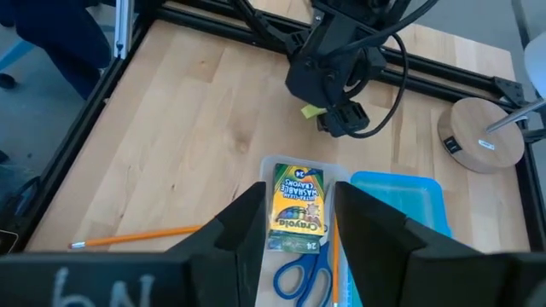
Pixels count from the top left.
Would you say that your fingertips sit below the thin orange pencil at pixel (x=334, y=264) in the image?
No
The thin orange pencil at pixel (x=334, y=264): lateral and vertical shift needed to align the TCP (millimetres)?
right by 74; down by 219
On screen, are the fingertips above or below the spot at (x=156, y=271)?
Above
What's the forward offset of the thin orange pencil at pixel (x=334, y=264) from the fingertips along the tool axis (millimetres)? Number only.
200
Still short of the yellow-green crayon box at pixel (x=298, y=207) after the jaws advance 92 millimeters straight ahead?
Yes
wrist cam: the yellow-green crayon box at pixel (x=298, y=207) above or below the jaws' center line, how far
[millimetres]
down by 145
